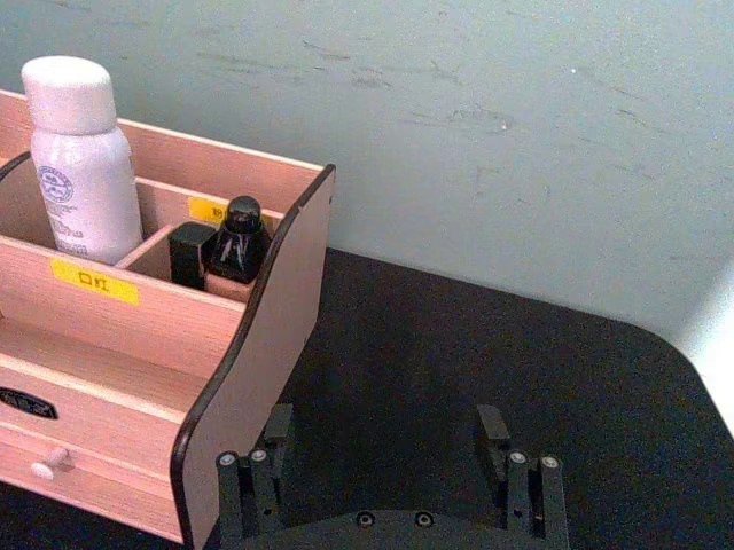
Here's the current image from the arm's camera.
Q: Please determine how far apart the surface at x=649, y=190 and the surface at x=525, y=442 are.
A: About 23.6 cm
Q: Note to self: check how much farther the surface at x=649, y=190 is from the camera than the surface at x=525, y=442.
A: About 6.4 cm
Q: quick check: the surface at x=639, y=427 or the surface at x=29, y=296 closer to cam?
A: The surface at x=29, y=296
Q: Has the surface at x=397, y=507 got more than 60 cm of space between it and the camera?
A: No
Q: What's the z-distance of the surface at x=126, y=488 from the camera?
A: About 23.6 cm
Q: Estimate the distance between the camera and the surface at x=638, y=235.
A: About 40.0 cm
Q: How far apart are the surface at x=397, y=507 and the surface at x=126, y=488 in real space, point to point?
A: About 14.8 cm
